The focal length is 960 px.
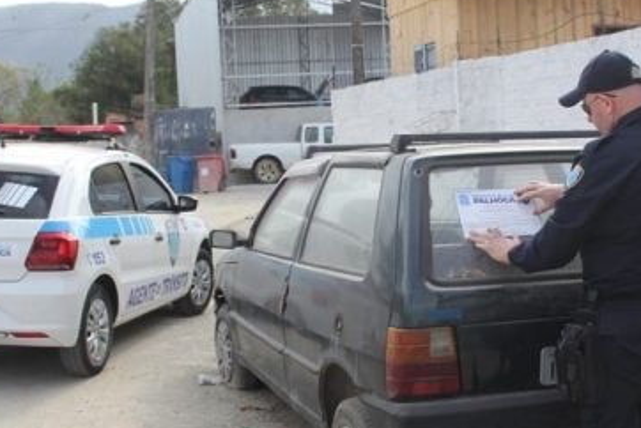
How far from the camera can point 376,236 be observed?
383 centimetres

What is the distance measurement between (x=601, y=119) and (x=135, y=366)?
4.48 meters

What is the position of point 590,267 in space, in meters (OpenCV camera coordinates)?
(0.94, 0.19, 3.29)

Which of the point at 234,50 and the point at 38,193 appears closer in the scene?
the point at 38,193

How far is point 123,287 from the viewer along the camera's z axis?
7.08 meters

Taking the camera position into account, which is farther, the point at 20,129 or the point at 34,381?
the point at 20,129

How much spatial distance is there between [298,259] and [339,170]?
0.48m

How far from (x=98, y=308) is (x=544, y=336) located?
3.95 meters

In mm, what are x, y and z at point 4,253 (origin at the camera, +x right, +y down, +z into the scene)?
(-2042, 258, 6208)

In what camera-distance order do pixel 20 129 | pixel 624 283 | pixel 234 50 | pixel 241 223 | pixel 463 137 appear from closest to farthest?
1. pixel 624 283
2. pixel 463 137
3. pixel 20 129
4. pixel 241 223
5. pixel 234 50

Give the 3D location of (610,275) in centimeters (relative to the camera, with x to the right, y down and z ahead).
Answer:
(98, 21, 322)

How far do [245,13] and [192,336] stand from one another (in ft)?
125

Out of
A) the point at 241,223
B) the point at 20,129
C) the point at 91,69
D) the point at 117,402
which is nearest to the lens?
the point at 117,402

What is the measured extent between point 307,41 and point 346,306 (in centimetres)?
3269

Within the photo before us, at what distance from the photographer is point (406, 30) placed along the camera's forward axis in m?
19.3

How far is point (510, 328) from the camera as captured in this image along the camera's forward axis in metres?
3.55

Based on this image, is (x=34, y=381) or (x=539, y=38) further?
(x=539, y=38)

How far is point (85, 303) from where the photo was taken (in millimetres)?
6429

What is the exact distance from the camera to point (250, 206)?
2110 cm

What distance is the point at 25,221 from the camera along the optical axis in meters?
6.27

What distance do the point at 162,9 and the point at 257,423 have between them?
5442 centimetres

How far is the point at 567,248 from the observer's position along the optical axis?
10.7ft

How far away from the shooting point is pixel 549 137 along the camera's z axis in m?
4.42
